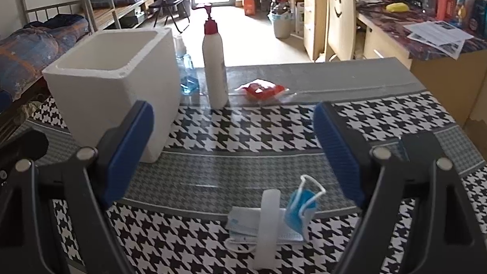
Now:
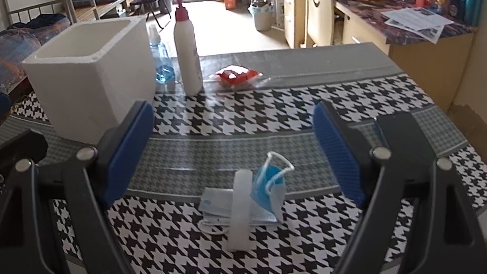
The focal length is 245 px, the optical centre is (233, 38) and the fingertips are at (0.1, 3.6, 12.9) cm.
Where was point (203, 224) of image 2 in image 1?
[229, 243]
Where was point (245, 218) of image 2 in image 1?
[272, 238]
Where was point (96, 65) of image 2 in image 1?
[123, 80]
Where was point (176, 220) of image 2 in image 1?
[201, 238]
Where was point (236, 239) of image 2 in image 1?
[262, 258]
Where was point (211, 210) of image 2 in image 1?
[238, 228]
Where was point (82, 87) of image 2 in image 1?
[106, 100]
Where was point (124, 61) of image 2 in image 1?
[151, 74]
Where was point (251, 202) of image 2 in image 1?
[279, 222]
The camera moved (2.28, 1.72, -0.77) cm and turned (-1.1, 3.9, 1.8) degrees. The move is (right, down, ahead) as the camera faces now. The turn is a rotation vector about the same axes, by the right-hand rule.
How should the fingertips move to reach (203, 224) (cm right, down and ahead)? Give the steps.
Match in image 1: (229, 243)
Lens distortion: too large to triangulate
Estimated depth ≈ 21.8 cm
Right of the camera ≈ -3.4 cm
Down from the camera ≈ 21.2 cm
From the fingertips = (right, down, depth) - fingertips = (-3.4, 21.2, 21.8) - (0.1, 3.6, 12.9) = (-3.5, 17.6, 8.9) cm
If I closed now, would that point be between the fingertips? no
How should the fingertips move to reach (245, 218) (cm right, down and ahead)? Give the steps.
Match in image 1: (272, 238)
Lens distortion: too large to triangulate
Estimated depth ≈ 21.6 cm
Right of the camera ≈ 1.4 cm
Down from the camera ≈ 19.8 cm
From the fingertips = (right, down, depth) - fingertips = (1.4, 19.8, 21.6) - (0.1, 3.6, 12.9) = (1.3, 16.2, 8.7) cm
If I closed now, would that point be between the fingertips? no
